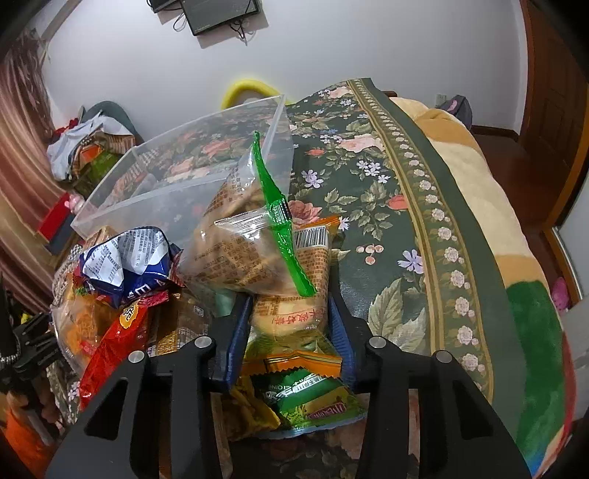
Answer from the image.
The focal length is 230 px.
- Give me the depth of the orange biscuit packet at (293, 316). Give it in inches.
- 3.8 inches
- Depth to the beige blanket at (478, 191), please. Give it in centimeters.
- 16.1 centimeters
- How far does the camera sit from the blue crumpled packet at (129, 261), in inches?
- 4.8 inches
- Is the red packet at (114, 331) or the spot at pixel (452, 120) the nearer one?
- the red packet at (114, 331)
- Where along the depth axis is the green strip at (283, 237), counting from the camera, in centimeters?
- 10.2 centimeters
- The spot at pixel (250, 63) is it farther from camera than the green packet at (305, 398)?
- yes
